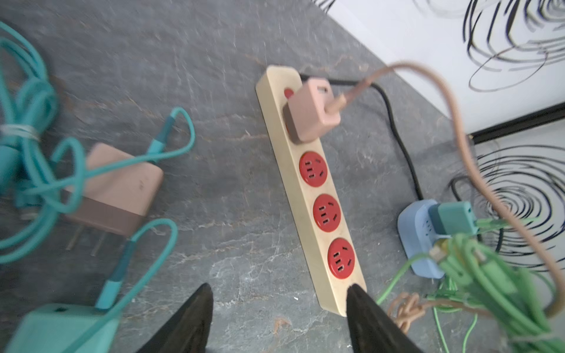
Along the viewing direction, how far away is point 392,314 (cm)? The camera is 26.1cm from point 392,314.
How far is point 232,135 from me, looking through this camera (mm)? Roughly 201mm.
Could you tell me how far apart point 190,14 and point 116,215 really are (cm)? I'd say 20.1cm.
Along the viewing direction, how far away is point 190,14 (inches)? I'd say 8.1in.
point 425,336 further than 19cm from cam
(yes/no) yes
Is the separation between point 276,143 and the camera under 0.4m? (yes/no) yes
